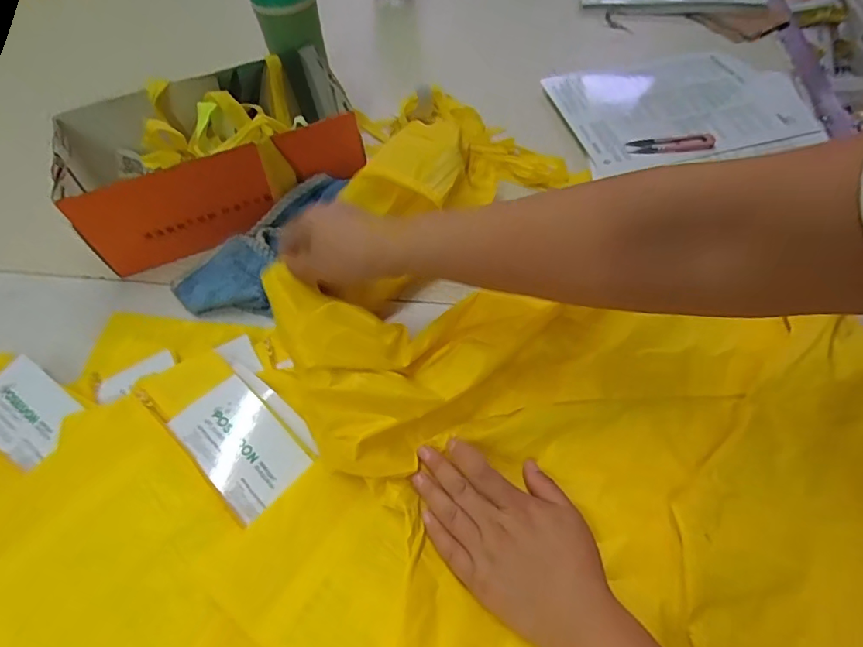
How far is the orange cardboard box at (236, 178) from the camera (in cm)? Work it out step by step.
Edges: (55, 206), (352, 112)
True size ≈ 34.6 cm
Apparent size = √((352 - 55)² + (206 - 112)²) = 312 px
Focal length ≈ 500 px
Distance from the camera = focal length × true size / apparent size = 500 × 34.6 / 312 = 55.4 cm
